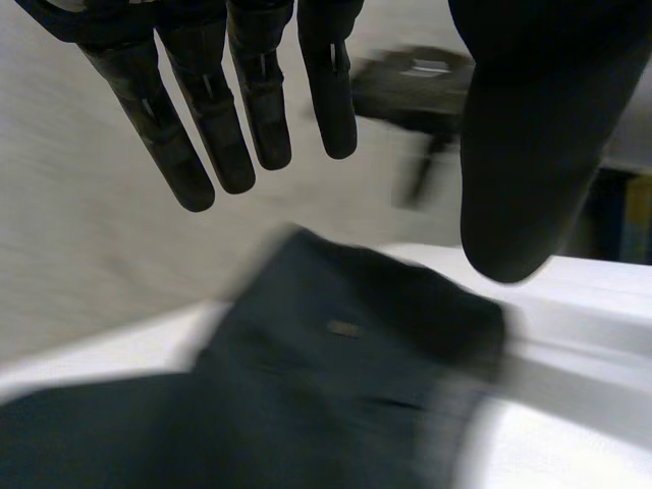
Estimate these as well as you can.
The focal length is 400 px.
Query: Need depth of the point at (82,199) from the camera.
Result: About 22.9 in.
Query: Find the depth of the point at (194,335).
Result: Around 22.3 in.
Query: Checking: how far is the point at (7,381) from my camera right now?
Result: Estimated at 19.7 in.
